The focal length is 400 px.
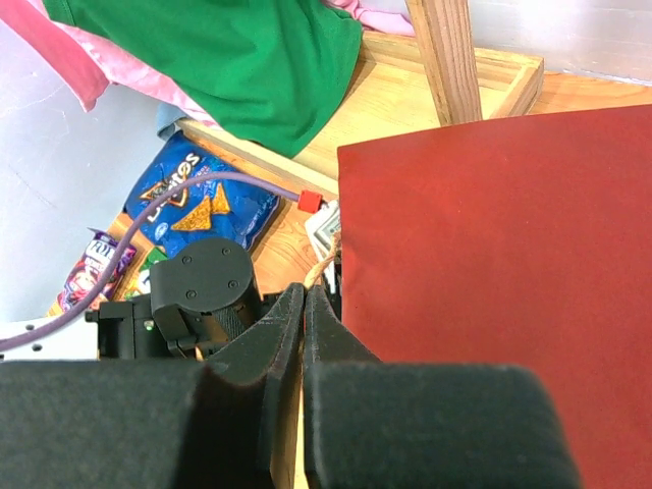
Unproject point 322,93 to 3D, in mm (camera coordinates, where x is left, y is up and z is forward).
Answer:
(1, 215, 572)

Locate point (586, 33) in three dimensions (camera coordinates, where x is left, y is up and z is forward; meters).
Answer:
(-0.274, 0.217, 0.408)

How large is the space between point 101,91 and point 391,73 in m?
0.42

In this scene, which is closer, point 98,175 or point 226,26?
point 226,26

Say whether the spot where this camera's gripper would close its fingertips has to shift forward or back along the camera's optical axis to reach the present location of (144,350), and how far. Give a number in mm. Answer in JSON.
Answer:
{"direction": "forward", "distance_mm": 145}

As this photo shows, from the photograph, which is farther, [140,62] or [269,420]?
[140,62]

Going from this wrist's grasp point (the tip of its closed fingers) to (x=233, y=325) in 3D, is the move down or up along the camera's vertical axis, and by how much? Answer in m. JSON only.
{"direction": "down", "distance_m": 0.035}

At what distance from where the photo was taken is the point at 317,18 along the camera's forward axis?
0.55 meters

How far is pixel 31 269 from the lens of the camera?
0.70 meters

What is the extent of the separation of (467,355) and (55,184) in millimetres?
738

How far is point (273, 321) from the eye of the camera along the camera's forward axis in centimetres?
10.3

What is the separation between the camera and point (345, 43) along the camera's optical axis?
0.55 metres

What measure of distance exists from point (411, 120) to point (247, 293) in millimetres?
369

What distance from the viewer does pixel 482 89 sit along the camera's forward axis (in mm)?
490

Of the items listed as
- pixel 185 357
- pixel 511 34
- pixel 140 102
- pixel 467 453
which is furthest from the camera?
pixel 140 102

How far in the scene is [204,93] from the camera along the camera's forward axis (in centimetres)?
54.5

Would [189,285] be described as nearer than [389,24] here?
Yes

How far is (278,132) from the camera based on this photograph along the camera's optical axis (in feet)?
1.88

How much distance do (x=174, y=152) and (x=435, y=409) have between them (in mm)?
703

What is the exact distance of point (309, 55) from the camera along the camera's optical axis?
1.834 feet

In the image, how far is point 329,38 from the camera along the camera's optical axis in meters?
0.55

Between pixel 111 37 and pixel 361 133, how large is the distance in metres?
0.33

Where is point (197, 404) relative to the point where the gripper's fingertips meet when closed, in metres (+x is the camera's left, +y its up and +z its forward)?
(0.004, 0.006, -0.116)

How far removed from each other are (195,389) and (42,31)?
63.1cm

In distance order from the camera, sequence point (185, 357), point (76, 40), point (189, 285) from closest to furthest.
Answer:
point (189, 285)
point (185, 357)
point (76, 40)

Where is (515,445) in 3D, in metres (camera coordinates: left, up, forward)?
(-0.014, -0.015, 0.029)

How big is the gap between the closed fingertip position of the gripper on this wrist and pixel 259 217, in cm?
40.0
